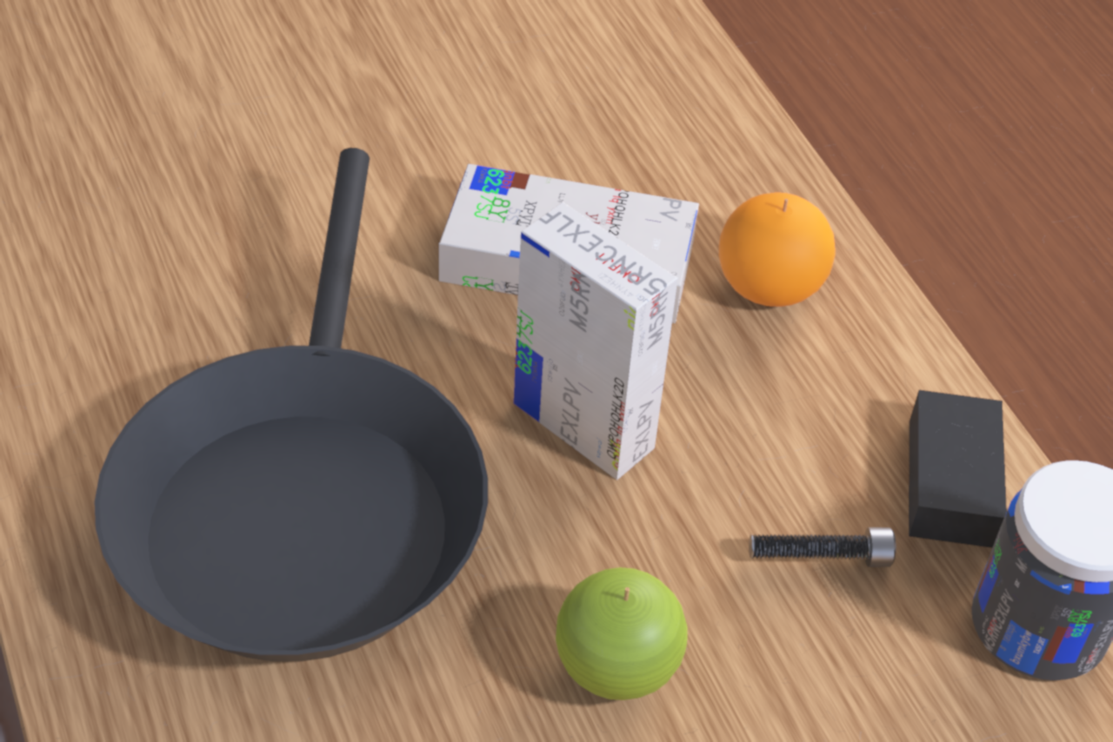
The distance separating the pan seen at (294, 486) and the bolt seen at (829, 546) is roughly 34 cm.
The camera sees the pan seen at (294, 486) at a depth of 115 cm.
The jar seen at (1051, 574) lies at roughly 101 cm from the camera.
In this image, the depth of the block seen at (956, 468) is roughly 115 cm.
